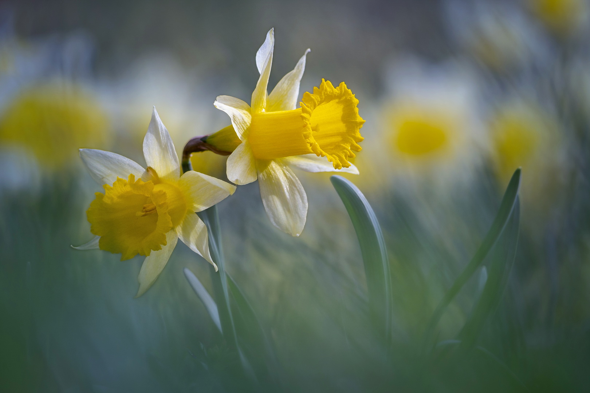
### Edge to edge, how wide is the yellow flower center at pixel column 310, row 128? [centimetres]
2.3

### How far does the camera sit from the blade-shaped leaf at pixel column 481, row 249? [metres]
0.121

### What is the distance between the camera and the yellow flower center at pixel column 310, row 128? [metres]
0.132

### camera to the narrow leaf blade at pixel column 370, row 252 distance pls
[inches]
4.9

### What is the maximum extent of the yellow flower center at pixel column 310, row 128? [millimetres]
45

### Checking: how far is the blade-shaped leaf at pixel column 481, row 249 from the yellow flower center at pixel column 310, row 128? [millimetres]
56

